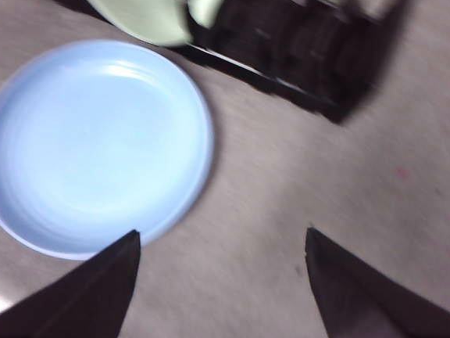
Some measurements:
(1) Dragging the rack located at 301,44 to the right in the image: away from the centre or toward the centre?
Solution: Away from the centre.
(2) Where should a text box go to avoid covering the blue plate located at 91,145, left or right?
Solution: Right.
